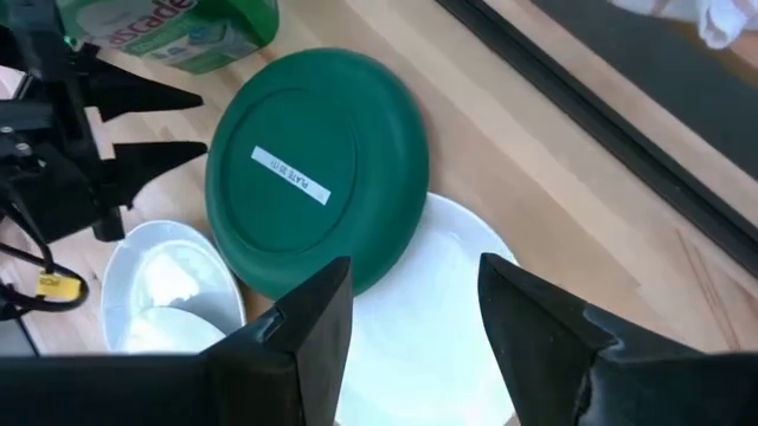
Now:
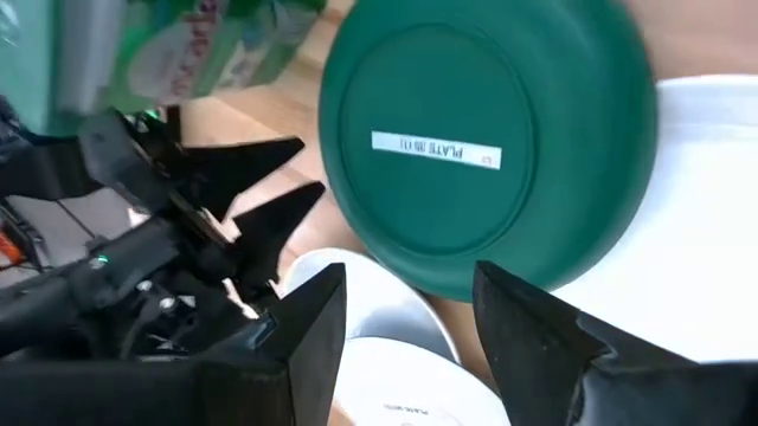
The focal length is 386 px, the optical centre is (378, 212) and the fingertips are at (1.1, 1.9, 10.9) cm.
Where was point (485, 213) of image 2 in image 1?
[305, 231]
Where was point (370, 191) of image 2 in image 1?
[234, 187]
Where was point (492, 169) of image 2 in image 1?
[320, 203]
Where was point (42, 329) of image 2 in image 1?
out of view
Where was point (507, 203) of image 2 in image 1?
[321, 229]
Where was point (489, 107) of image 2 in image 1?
[334, 163]
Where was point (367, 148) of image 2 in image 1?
[247, 155]
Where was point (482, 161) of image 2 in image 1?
[317, 196]
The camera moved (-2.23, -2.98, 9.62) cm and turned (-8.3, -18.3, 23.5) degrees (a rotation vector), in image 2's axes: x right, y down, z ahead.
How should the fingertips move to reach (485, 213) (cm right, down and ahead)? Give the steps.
Match in image 1: (305, 231)
Lens distortion: small
With the camera's turn undone = (305, 231) rotated by (8.3, 18.3, -23.5) degrees = (428, 178)
Disparity in x = 428 - 485 = -57 px
Pixels from centre = 428 - 378 = 50 px
Depth = (focal length * move right - pixels from centre * move ahead) / disparity = (386 * (-2.23) - 50 * 9.62) / (-57) = (-860.78 - 481) / (-57) = -1341.78 / (-57) = 23.5 cm
Right of the camera = (x - centre x) * depth / focal length = (485 - 378) * 23.5 / 386 = 6.5 cm
Down from the camera = (y - centre y) * depth / focal length = (213 - 212) * 23.5 / 386 = 0.1 cm
From the fingertips = (right, down, depth) - fingertips = (6.5, 0.1, 23.5) - (1.1, 1.9, 10.9) = (5.4, -1.8, 12.6) cm
If I closed now, would that point be between the fingertips? no
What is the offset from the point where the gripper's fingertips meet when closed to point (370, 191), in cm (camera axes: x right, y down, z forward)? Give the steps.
Match in image 1: (234, 187)
Lens distortion: small
With the camera's turn undone = (234, 187) rotated by (8.3, 18.3, -23.5) degrees = (350, 167)
Disparity in y = 167 - 191 = -24 px
Pixels from centre = 167 - 212 = -45 px
Depth = (focal length * move down - pixels from centre * move ahead) / disparity = (386 * (-2.98) - (-45) * 9.62) / (-24) = (-1150.28 - (-432.9)) / (-24) = -717.38 / (-24) = 29.9 cm
Right of the camera = (x - centre x) * depth / focal length = (370 - 378) * 29.9 / 386 = -0.6 cm
Down from the camera = (y - centre y) * depth / focal length = (191 - 212) * 29.9 / 386 = -1.6 cm
From the fingertips = (right, down, depth) - fingertips = (-0.6, -1.6, 29.9) - (1.1, 1.9, 10.9) = (-1.7, -3.5, 19.0) cm
If I closed now, would that point be between the fingertips? no
